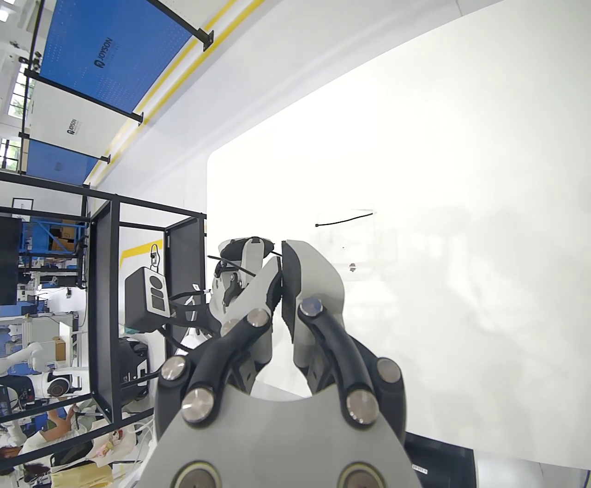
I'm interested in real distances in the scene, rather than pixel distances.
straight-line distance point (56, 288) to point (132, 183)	1.98 m
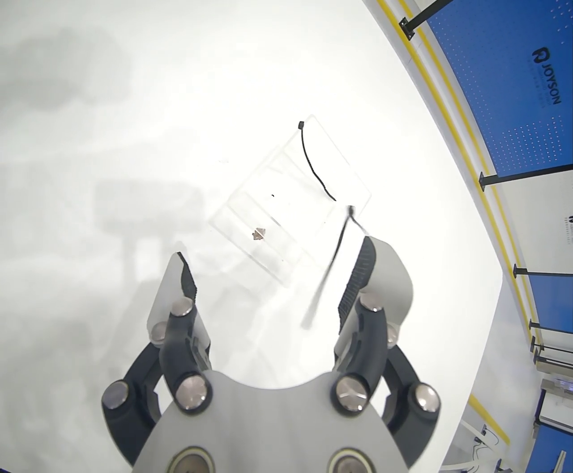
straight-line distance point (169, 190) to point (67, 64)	0.11 m
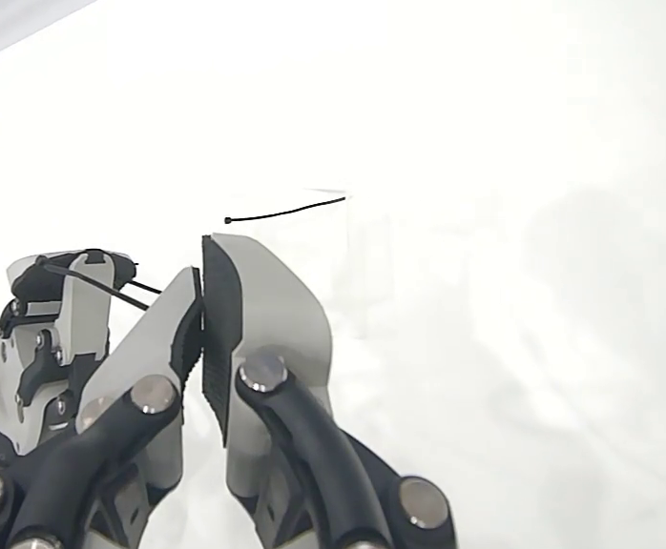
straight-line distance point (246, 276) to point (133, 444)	0.04 m
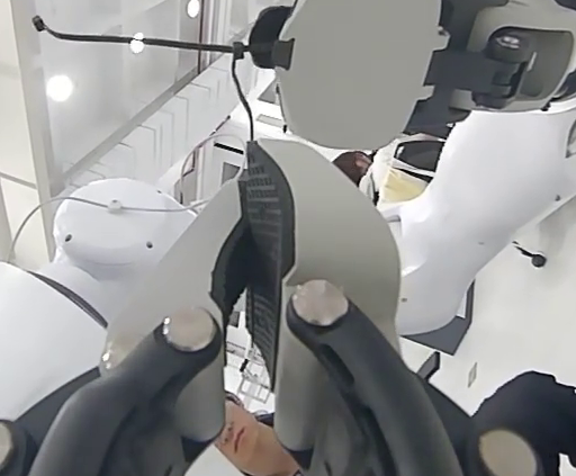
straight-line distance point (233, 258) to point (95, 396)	0.04 m
